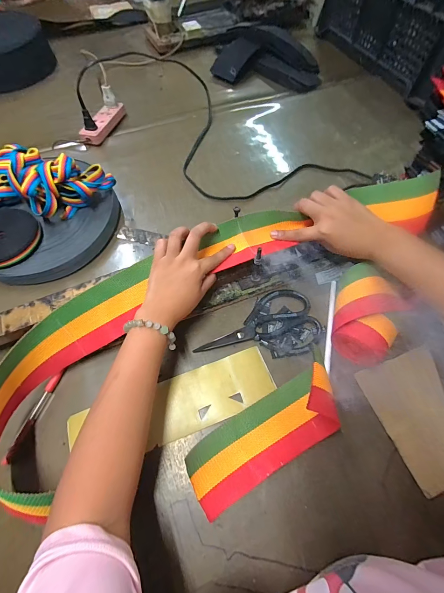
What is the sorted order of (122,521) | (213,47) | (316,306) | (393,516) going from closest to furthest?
(122,521) → (393,516) → (316,306) → (213,47)

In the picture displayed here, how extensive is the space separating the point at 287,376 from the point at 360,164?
0.485 m

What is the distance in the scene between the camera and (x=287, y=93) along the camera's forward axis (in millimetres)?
737

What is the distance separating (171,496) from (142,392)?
14.2 centimetres

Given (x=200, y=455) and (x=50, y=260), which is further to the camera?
(x=50, y=260)

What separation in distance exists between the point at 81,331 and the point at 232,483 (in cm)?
27.2

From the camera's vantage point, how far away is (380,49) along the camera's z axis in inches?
28.75

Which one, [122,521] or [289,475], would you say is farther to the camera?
[289,475]

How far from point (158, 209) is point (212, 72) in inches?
19.90

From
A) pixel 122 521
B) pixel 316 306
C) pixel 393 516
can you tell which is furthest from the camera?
pixel 316 306

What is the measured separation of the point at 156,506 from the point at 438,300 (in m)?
0.417

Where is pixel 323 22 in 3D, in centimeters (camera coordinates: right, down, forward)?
(31.4, -84.2, 87.3)

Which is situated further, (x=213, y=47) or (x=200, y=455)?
(x=213, y=47)

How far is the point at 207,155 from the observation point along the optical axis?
2.011ft

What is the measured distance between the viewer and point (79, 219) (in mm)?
491

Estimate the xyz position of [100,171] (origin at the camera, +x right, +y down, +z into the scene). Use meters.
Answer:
(-0.198, -0.203, 0.461)

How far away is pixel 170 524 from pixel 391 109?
0.944 m

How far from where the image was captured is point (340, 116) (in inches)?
27.12

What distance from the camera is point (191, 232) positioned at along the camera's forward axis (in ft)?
1.223

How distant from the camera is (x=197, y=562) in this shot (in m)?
0.313

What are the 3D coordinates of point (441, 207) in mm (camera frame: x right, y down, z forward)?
(381, -154, 493)

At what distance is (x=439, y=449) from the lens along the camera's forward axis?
0.364 meters

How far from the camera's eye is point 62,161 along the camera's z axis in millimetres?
433
